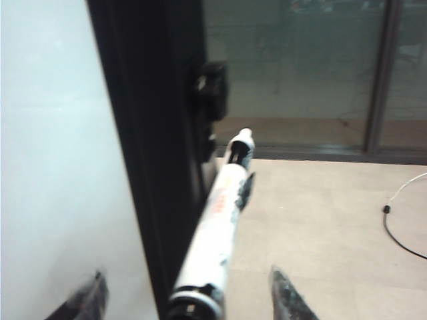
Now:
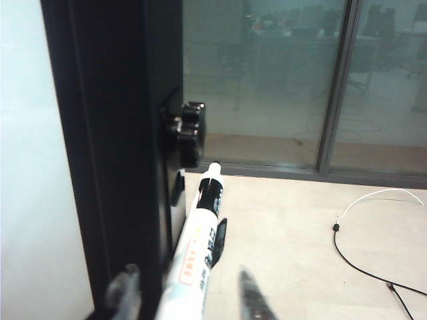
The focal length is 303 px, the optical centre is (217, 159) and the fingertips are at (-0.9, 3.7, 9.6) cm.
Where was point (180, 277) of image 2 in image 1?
[212, 213]
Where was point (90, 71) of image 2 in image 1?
[125, 39]
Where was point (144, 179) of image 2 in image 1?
[175, 132]
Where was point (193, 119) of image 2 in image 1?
[214, 77]
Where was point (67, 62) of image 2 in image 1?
[107, 34]
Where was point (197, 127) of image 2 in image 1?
[218, 82]
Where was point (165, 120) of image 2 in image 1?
[189, 77]
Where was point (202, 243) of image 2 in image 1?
[232, 189]
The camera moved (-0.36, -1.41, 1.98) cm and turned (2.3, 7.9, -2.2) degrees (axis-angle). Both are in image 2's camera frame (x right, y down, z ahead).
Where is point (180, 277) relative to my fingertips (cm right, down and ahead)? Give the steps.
Match in image 1: (212, 213)
Lens distortion: small
Corrected for the turn = (212, 213) rotated by (-2.3, -7.9, 2.2) degrees = (167, 225)
Disparity in y = 225 - 277 = -52 px
Pixels from centre = 225 - 159 = 66 px
Depth = (focal length × move down - pixels from centre × move ahead) / disparity = (303 × (-1.41) - 66 × 1.98) / (-52) = (-427.23 - 130.68) / (-52) = -557.91 / (-52) = 10.7 cm
Right of the camera = (x - centre x) × depth / focal length = (180 - 217) × 10.7 / 303 = -1.3 cm
Down from the camera = (y - centre y) × depth / focal length = (277 - 159) × 10.7 / 303 = 4.2 cm
From the fingertips = (right, down, depth) - fingertips = (-1.3, 4.2, 10.7) - (-0.9, 3.7, 9.6) = (-0.4, 0.5, 1.1) cm
Between the fingers? maybe
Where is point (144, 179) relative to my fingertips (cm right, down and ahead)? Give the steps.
Match in image 1: (175, 132)
Lens distortion: small
Corrected for the turn = (175, 132) rotated by (-2.3, -7.9, 2.2) degrees = (132, 141)
Disparity in y = 141 - 179 = -38 px
Pixels from centre = 141 - 159 = -18 px
Depth = (focal length × move down - pixels from centre × move ahead) / disparity = (303 × (-1.41) - (-18) × 1.98) / (-38) = (-427.23 - (-35.64)) / (-38) = -391.59 / (-38) = 10.3 cm
Right of the camera = (x - centre x) × depth / focal length = (144 - 217) × 10.3 / 303 = -2.5 cm
Down from the camera = (y - centre y) × depth / focal length = (179 - 159) × 10.3 / 303 = 0.7 cm
From the fingertips = (right, down, depth) - fingertips = (-2.5, 0.7, 10.3) - (-0.9, 3.7, 9.6) = (-1.6, -3.0, 0.7) cm
Between the fingers? no
